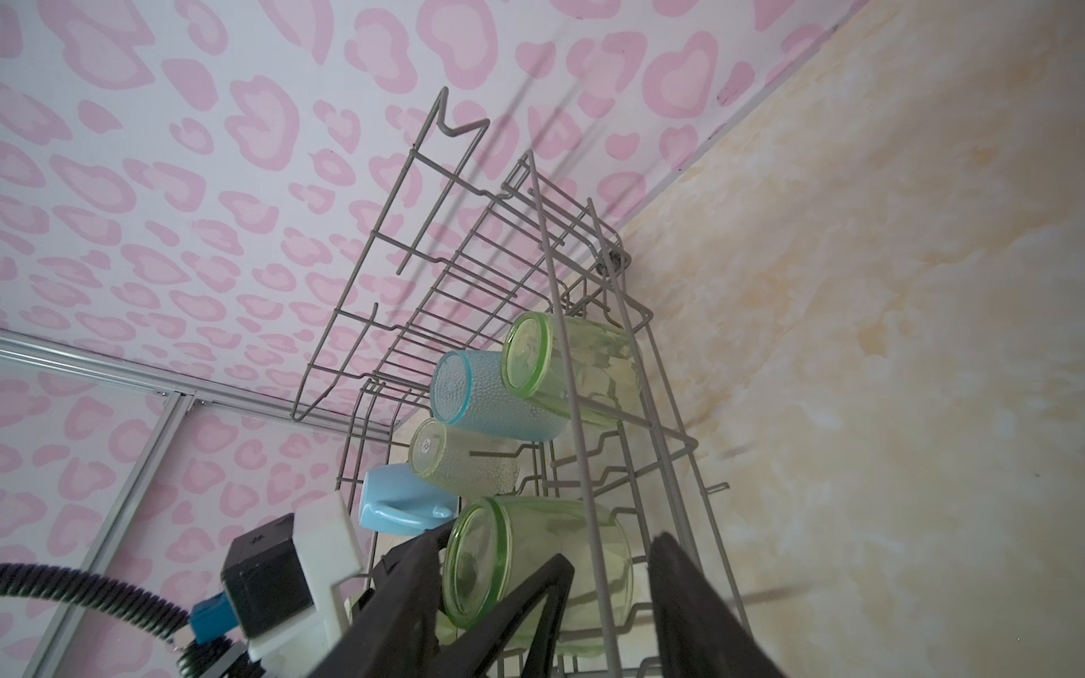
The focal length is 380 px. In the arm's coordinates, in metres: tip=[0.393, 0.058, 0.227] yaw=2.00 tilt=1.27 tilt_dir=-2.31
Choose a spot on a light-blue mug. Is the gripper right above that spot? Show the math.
Light-blue mug: pixel (404, 504)
Going straight down, the gripper lands at: (847, 588)
Gap right in the picture ≈ -0.372 m
Gap up in the picture ≈ 0.092 m
Picture right, in the arm's axes = (cos(yaw), sin(yaw)) = (cos(2.00), sin(2.00)) = (-0.416, 0.909)
Picture up, in the arm's axes = (-sin(yaw), cos(yaw)) = (-0.909, -0.416)
Move = gap right × picture right + gap up × picture up = -0.372 × (-0.416, 0.909) + 0.092 × (-0.909, -0.416) = (0.071, -0.376) m
New position = tip + move = (0.393, 0.058) + (0.071, -0.376) = (0.464, -0.318) m
Length of the move = √(0.071² + (-0.376)²) = 0.383 m
Lined up (within 0.02 m)? 0.383 ≥ 0.02, so no
